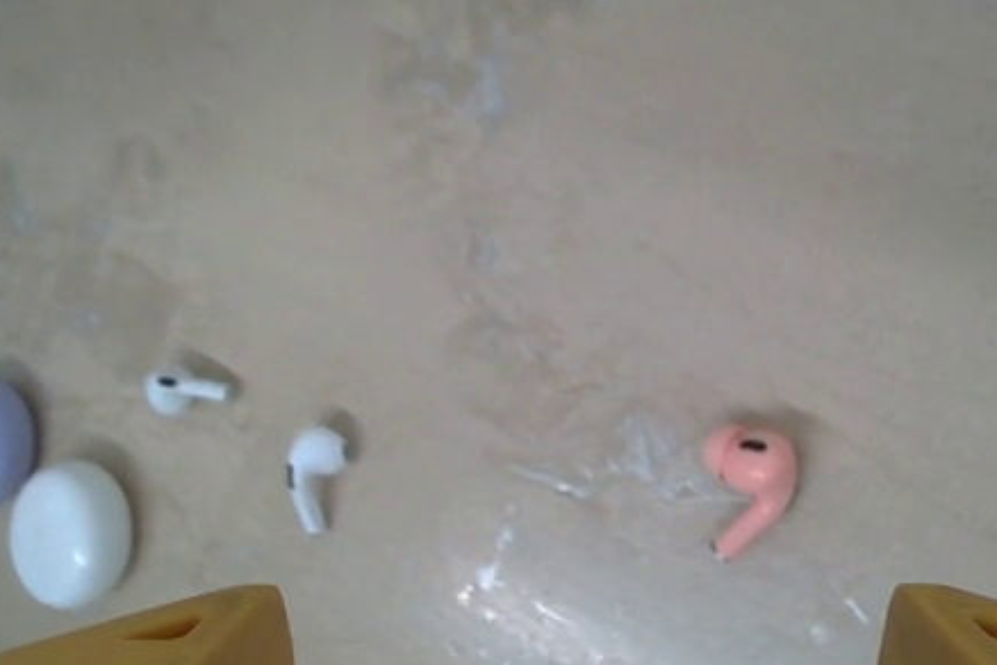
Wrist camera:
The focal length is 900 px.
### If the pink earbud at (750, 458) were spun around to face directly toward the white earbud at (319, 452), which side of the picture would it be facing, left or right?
Left.

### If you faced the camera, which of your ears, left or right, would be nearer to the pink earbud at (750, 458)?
Left.

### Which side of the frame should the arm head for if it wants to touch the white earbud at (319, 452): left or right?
Left.

